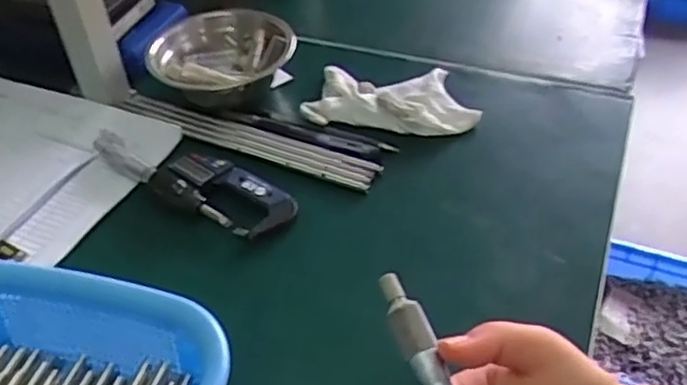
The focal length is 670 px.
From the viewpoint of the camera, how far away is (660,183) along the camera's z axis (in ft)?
5.35

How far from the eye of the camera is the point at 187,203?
496 millimetres

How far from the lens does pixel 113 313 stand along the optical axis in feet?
1.23

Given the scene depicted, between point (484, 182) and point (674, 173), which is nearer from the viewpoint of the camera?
point (484, 182)

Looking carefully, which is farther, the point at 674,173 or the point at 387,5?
the point at 674,173

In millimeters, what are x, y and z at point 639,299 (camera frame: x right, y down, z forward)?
(476, 173, 1084)

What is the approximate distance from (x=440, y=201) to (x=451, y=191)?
0.043 feet

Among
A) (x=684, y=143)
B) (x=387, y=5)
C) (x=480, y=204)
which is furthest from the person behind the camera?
(x=684, y=143)

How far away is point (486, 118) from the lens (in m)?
0.56

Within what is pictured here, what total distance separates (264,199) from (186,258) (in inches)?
2.83

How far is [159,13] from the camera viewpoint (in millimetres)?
648

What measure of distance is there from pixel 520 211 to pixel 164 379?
0.899 feet

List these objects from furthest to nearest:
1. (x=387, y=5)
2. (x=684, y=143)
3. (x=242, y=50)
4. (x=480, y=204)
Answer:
(x=684, y=143)
(x=387, y=5)
(x=242, y=50)
(x=480, y=204)

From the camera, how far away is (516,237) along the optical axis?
1.585 feet

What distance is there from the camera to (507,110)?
56.7 centimetres

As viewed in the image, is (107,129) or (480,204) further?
(107,129)

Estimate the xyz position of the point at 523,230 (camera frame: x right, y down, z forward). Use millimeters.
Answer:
(130, 28, 486)

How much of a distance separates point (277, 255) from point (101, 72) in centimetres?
24.3

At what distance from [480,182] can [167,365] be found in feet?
0.86

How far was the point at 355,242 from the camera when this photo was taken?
47.9cm

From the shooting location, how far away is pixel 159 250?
1.563ft

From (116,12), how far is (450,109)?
1.053 ft

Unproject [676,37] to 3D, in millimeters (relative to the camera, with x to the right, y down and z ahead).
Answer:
(775, -362, 1565)
